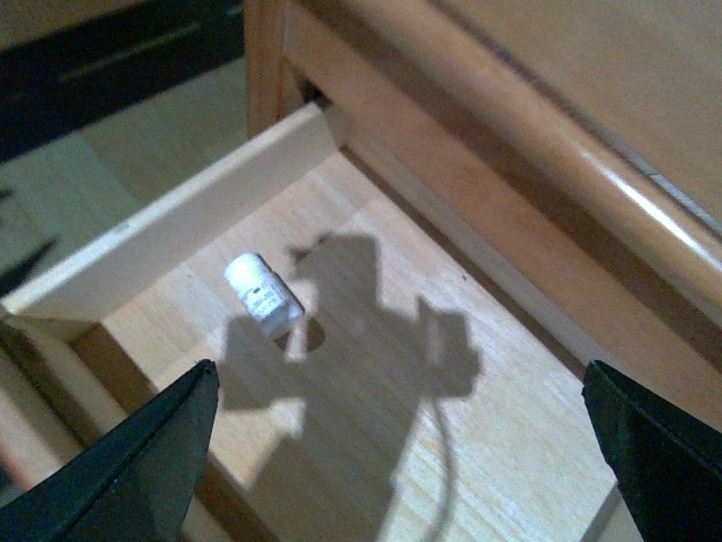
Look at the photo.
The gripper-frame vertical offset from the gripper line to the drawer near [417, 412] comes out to 154 mm down.
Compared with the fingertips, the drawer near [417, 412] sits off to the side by 29 mm right.
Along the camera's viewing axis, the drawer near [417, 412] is 294 mm out.
